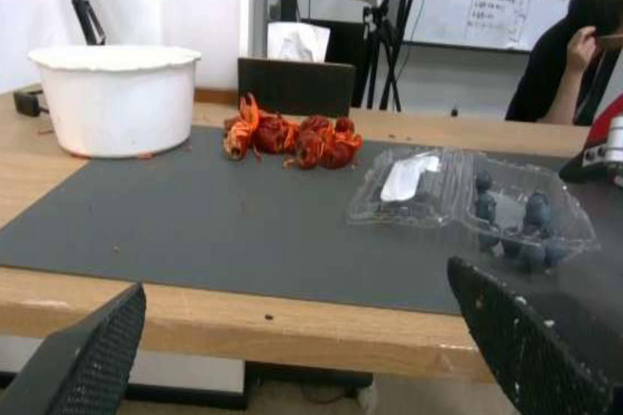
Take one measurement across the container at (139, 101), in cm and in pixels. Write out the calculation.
Real span ≈ 18.7 cm
Edge pixels: (46, 101), (193, 101)
Span in the image = 193 - 46 = 147 px
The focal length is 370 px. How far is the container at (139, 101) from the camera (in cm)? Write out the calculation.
Depth = focal length × real span / span in the image = 370 × 18.7 / 147 = 47.1 cm
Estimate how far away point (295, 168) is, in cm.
48.2
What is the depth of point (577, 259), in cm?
33.1
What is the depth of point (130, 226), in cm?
34.0
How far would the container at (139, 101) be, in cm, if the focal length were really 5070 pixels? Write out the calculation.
Depth = focal length × real span / span in the image = 5070 × 18.7 / 147 = 645.0 cm
